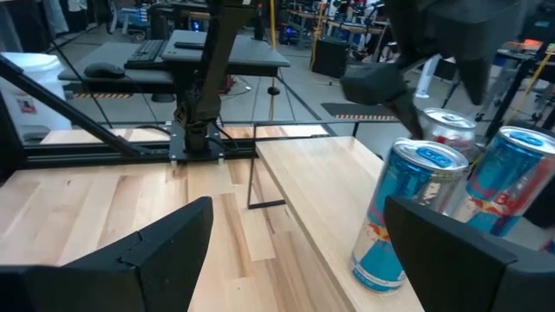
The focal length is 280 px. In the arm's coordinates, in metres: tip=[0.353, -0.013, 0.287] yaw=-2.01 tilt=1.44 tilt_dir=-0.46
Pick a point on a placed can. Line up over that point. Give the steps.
Placed can: pixel (513, 172)
Where the gripper would land: below the picture
Error right in the picture ≈ 0.213 m
Error up in the picture ≈ 0.131 m
Picture right, in the arm's axes = (cos(yaw), sin(yaw)) = (cos(-2.01), sin(-2.01)) = (-0.425, -0.905)
Picture up, in the arm's axes = (-sin(yaw), cos(yaw)) = (0.905, -0.425)
Move = error right * picture right + error up * picture up = 0.213 * (-0.425, -0.905) + 0.131 * (0.905, -0.425) = (0.028, -0.248) m
New position = tip + move = (0.353, -0.013) + (0.028, -0.248) = (0.381, -0.261) m
Length of the move = sqrt(0.028^2 + (-0.248)^2) = 0.250 m
Lined up before the move (within 0.02 m)? 0.250 >= 0.02, so no
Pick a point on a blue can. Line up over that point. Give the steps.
Blue can: pixel (425, 165)
Where the gripper would land: below the picture
Error right in the picture ≈ 0.096 m
Error up in the picture ≈ 0.080 m
Picture right, in the arm's axes = (cos(yaw), sin(yaw)) = (cos(-2.01), sin(-2.01)) = (-0.425, -0.905)
Picture up, in the arm's axes = (-sin(yaw), cos(yaw)) = (0.905, -0.425)
Move = error right * picture right + error up * picture up = 0.096 * (-0.425, -0.905) + 0.080 * (0.905, -0.425) = (0.032, -0.121) m
New position = tip + move = (0.353, -0.013) + (0.032, -0.121) = (0.385, -0.134) m
Length of the move = sqrt(0.032^2 + (-0.121)^2) = 0.125 m
Lined up before the move (within 0.02 m)? 0.125 >= 0.02, so no
